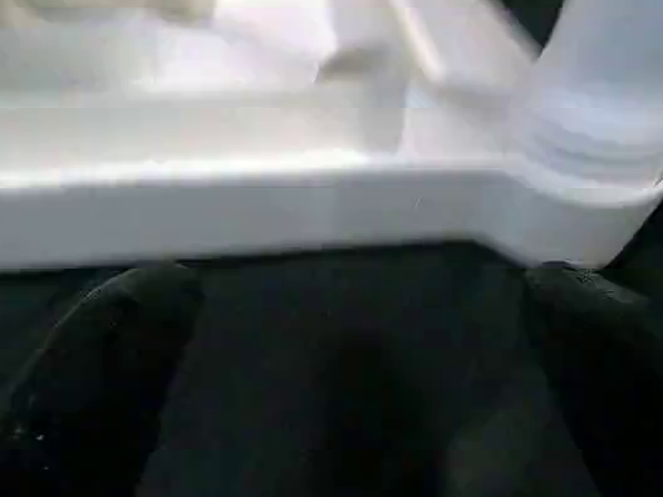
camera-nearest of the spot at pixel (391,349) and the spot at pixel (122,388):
the spot at pixel (122,388)
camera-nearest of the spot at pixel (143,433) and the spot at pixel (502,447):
the spot at pixel (143,433)
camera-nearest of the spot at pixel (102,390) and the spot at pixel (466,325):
the spot at pixel (102,390)
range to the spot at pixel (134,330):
7.0 cm
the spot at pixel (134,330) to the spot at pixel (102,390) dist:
1.0 cm
